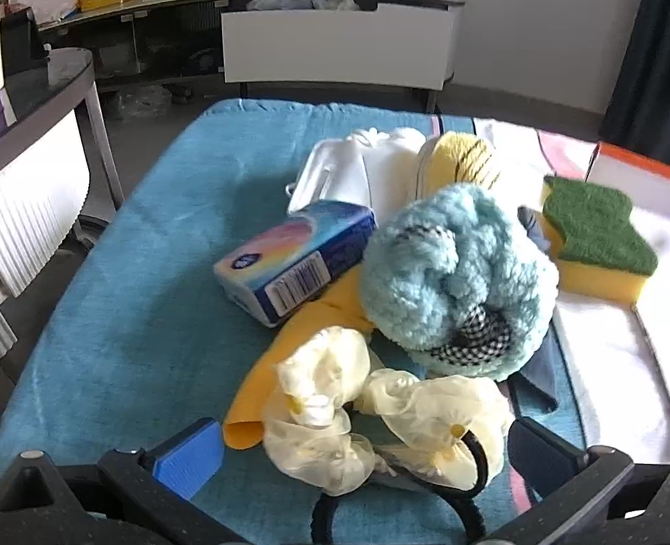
the spot at column 213, row 172 depth estimate (centimetres): 36.3
the spot at column 80, row 225 camera distance (centimetres): 90.8
closer one (the spot at column 67, row 49, the spot at column 416, row 39): spot at column 67, row 49
line length the spot at column 416, row 39 to the spot at column 67, row 49 (centimetres): 81.5
point-to-point distance the spot at column 486, row 369–the spot at column 80, row 225 (centimetres): 100.1
foreground pick, the spot at column 622, row 143 vs the spot at column 486, row 369: spot at column 486, row 369
